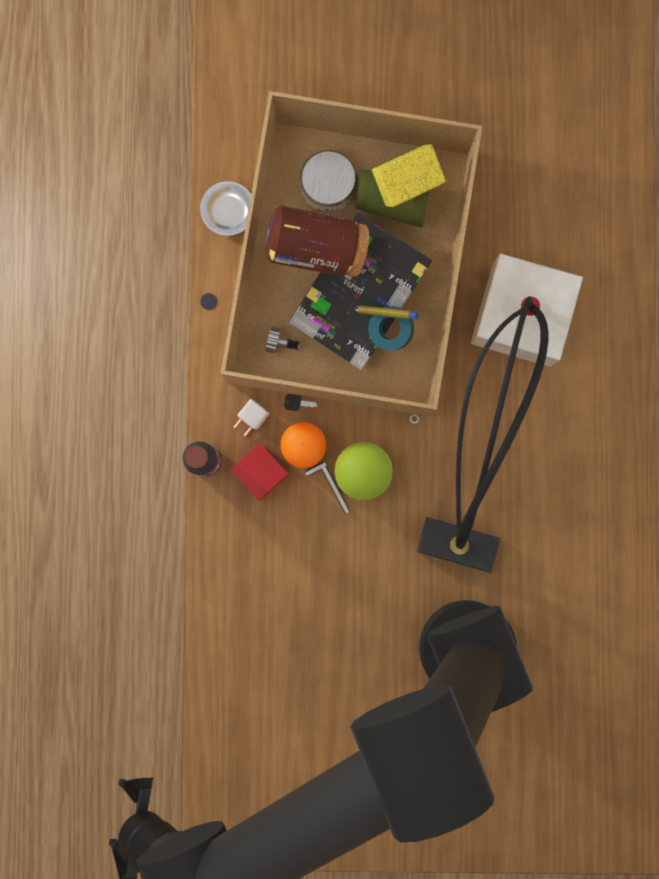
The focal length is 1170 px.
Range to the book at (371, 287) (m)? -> 1.67 m
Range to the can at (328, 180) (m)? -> 1.70 m
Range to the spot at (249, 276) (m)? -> 1.72 m
